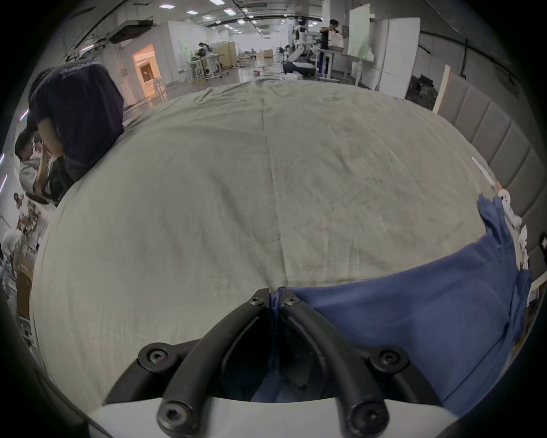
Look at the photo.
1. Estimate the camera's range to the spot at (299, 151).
0.201 meters
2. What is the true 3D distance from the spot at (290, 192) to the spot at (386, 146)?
0.210 meters
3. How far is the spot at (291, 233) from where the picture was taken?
0.138 meters
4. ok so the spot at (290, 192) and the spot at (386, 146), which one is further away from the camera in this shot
The spot at (386, 146)
